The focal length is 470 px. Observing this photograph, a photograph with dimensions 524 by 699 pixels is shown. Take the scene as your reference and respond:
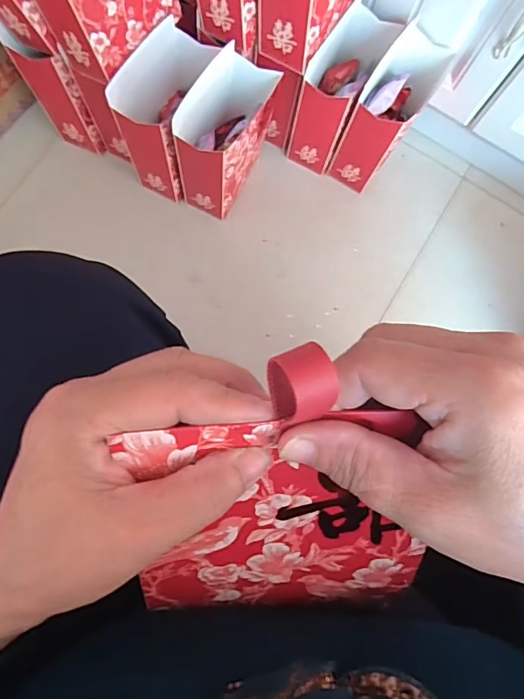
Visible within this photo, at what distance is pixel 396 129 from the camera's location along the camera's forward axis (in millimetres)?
627

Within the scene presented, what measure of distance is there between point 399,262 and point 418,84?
26.6 centimetres

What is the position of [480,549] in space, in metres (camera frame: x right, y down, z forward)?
(0.070, 0.064, 0.152)

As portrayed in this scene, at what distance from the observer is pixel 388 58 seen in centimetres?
67.9

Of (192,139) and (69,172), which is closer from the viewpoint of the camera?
(192,139)

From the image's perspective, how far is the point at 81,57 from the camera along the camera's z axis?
1.814 feet

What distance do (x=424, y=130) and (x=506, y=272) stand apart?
278mm

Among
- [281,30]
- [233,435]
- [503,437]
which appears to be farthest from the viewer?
[281,30]

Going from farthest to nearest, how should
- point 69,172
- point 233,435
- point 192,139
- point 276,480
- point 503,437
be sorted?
point 69,172 > point 192,139 > point 276,480 > point 233,435 > point 503,437

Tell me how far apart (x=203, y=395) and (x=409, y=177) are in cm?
76.9

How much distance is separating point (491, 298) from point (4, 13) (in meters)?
0.774

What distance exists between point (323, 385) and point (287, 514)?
0.086 m

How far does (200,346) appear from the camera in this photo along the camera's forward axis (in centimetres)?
74.2

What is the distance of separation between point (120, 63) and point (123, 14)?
4.9 cm

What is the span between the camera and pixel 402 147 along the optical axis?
32.01 inches

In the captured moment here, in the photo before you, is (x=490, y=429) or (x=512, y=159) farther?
(x=512, y=159)

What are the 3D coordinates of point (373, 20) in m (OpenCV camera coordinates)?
(0.152, -0.450, 0.646)

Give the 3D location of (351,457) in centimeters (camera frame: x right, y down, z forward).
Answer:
(3.1, 3.8, 16.6)

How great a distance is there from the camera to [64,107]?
667mm

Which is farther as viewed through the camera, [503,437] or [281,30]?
[281,30]

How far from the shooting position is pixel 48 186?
0.768 metres

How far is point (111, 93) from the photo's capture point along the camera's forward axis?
569mm

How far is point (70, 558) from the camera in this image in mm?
155
